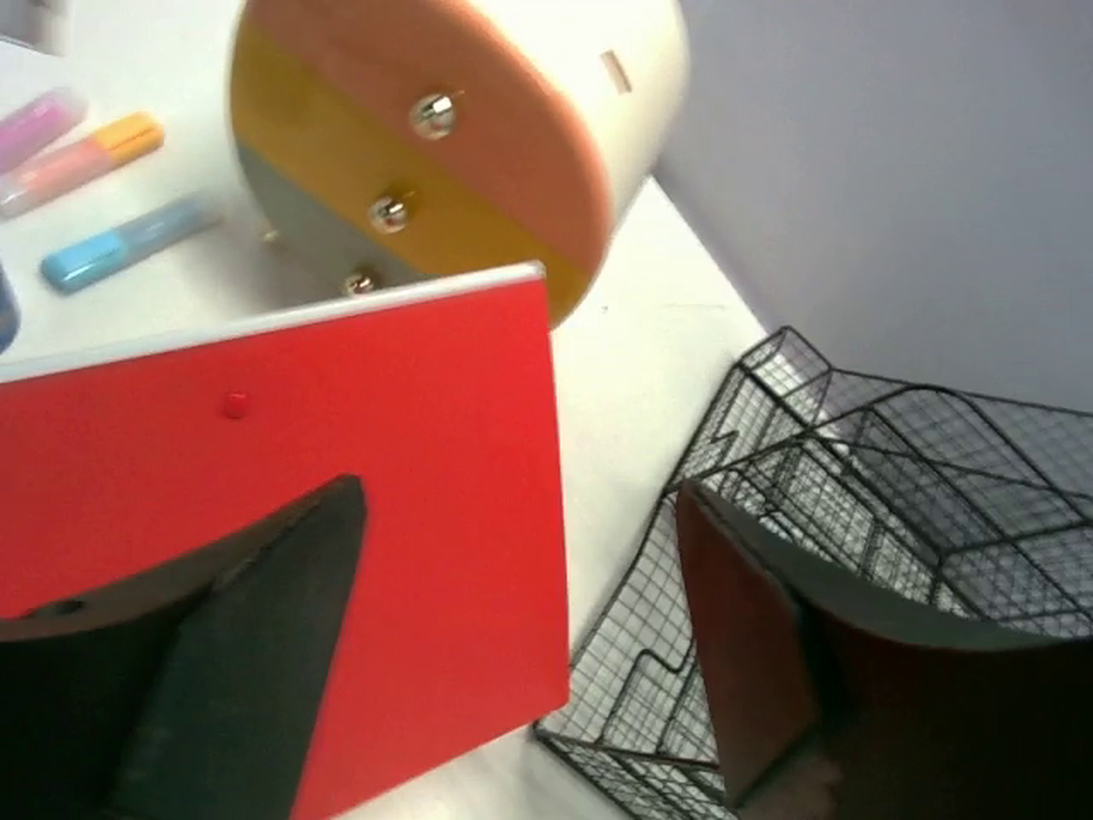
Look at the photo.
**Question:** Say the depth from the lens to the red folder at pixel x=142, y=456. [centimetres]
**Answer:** 20.2 cm from the camera.

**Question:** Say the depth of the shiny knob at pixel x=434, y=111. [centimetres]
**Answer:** 31.7 cm from the camera.

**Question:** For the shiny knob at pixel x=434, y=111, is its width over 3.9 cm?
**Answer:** No.

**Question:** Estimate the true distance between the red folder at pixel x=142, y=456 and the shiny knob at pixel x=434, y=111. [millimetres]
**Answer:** 207 mm

